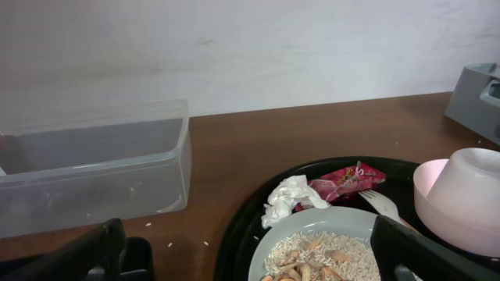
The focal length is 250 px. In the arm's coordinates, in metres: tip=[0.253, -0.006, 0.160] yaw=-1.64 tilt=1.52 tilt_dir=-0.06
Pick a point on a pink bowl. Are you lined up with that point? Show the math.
Pink bowl: at (476, 239)
Spot straight below the gripper: below the image
Gap right in the image ≈ 0.203 m
Gap up in the image ≈ 0.094 m
Image right, in the arm's axes = (cos(yaw), sin(yaw)) = (cos(-1.64), sin(-1.64)) = (-0.069, -0.998)
Image up, in the arm's axes = (-sin(yaw), cos(yaw)) = (0.998, -0.069)
Move = gap right × image right + gap up × image up = 0.203 × (-0.069, -0.998) + 0.094 × (0.998, -0.069) = (0.080, -0.209) m
New position = tip + move = (0.253, -0.006) + (0.080, -0.209) = (0.333, -0.215) m
Distance to move = √(0.080² + (-0.209)²) = 0.224 m
Lined up (within 0.02 m)? 0.224 ≥ 0.02, so no
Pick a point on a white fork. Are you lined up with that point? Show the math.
White fork: at (379, 201)
Spot straight below the gripper: below the image
Gap right in the image ≈ 0.148 m
Gap up in the image ≈ 0.167 m
Image right, in the arm's axes = (cos(yaw), sin(yaw)) = (cos(-1.64), sin(-1.64)) = (-0.069, -0.998)
Image up, in the arm's axes = (-sin(yaw), cos(yaw)) = (0.998, -0.069)
Move = gap right × image right + gap up × image up = 0.148 × (-0.069, -0.998) + 0.167 × (0.998, -0.069) = (0.156, -0.159) m
New position = tip + move = (0.253, -0.006) + (0.156, -0.159) = (0.409, -0.165) m
Distance to move = √(0.156² + (-0.159)²) = 0.223 m
Lined up (within 0.02 m)? 0.223 ≥ 0.02, so no
